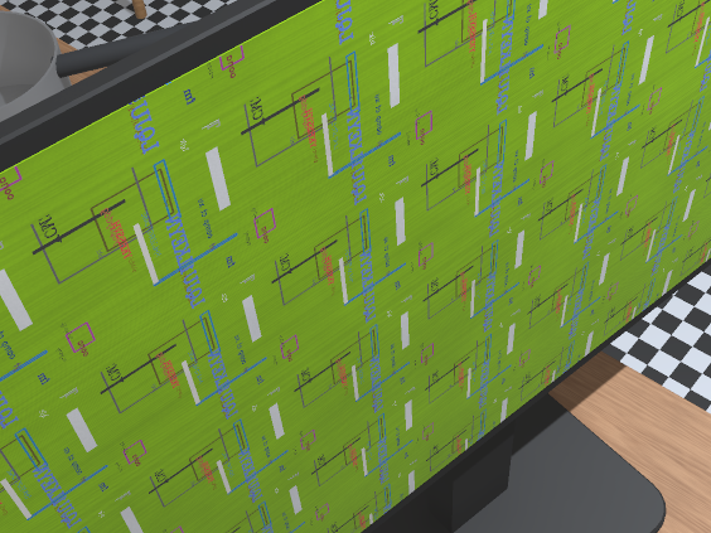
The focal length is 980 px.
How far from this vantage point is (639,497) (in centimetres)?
70.7

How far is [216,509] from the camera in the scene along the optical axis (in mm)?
438

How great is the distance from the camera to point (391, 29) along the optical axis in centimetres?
32.7

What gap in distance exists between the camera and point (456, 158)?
1.306ft

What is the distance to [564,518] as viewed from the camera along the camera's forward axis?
0.70 meters

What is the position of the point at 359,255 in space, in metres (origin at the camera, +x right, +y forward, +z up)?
(0.002, 0.393, 0.005)

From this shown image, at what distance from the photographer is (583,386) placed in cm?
78.2

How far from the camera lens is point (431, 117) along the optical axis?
0.37 metres

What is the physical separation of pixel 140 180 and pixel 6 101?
2.750 ft

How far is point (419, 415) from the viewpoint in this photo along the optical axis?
1.702 feet

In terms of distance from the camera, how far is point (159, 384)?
0.36m

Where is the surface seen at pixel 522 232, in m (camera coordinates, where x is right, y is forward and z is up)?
(0.080, 0.473, 0.016)

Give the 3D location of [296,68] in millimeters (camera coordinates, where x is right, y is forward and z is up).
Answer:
(-18, 309, 62)
